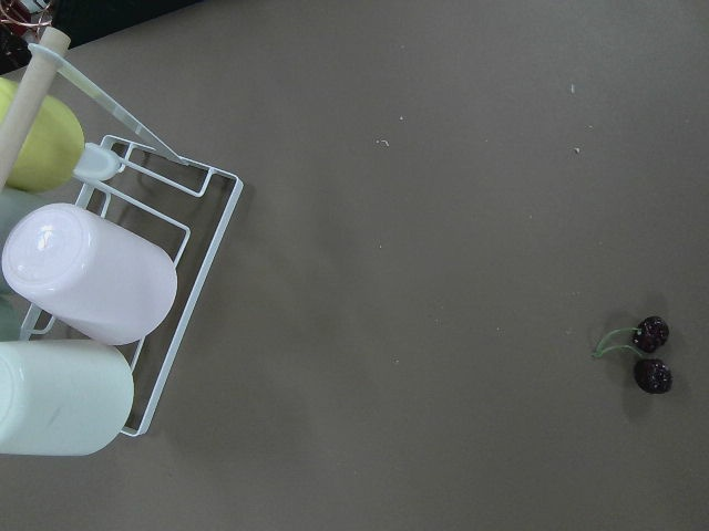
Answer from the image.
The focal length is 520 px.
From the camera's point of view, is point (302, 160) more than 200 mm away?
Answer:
yes
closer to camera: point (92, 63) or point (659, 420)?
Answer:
point (659, 420)
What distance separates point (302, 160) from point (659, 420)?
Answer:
350 mm
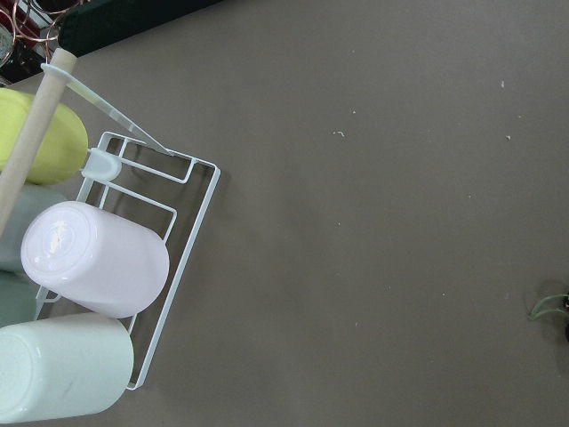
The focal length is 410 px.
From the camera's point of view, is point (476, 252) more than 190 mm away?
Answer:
yes
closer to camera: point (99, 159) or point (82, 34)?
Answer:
point (99, 159)
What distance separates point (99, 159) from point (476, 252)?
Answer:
325 mm
